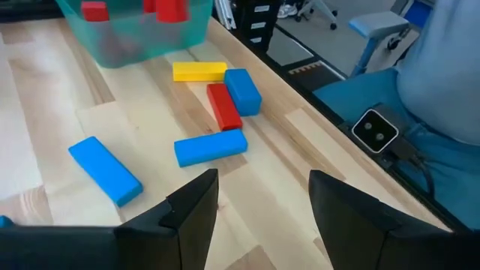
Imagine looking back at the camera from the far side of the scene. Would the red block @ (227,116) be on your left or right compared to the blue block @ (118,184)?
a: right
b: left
b

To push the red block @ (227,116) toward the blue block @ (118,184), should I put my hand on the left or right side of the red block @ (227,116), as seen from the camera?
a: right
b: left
a

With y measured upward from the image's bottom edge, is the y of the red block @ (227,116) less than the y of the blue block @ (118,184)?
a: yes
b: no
b

